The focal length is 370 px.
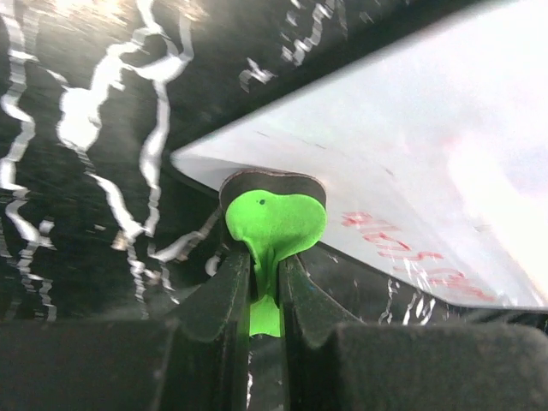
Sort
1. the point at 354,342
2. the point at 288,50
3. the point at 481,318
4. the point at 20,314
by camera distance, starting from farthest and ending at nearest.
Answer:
the point at 481,318 → the point at 288,50 → the point at 20,314 → the point at 354,342

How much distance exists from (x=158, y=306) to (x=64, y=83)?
9.9 cm

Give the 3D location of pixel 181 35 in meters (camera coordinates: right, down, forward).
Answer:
(-0.034, -0.063, 0.136)

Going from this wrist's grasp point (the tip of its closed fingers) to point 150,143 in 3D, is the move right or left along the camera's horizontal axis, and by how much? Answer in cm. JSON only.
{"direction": "left", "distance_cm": 4.4}

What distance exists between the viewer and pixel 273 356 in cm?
22.0

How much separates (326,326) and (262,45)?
124 mm

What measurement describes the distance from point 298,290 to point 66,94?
9.9 centimetres

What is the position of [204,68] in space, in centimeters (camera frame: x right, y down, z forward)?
(-2.7, -5.4, 14.4)

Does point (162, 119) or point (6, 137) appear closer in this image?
point (6, 137)

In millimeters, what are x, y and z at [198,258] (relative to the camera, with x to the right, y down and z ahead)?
(-35, 24, 170)

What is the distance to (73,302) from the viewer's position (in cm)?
14.4

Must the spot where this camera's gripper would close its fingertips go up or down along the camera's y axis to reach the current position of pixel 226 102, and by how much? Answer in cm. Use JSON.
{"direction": "up", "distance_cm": 6.2}

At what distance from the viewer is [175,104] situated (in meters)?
0.143

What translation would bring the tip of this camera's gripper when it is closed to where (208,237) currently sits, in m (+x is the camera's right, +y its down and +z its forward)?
(-0.026, -0.004, 0.021)

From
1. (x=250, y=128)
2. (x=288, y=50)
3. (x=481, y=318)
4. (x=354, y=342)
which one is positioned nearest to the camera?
(x=354, y=342)

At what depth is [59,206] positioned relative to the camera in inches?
5.16

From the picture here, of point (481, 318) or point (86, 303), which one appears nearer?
point (86, 303)

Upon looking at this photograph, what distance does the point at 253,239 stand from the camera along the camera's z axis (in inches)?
4.88

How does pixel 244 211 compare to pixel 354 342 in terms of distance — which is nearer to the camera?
pixel 354 342

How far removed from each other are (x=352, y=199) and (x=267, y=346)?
0.375ft

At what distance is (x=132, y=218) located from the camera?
147 mm

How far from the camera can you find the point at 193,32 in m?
0.138

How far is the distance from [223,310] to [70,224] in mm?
85

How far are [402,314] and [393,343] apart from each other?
28.2 centimetres

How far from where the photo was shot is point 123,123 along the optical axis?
0.441ft

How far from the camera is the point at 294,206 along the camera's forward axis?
0.392 feet

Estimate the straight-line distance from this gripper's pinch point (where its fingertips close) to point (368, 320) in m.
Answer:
0.151
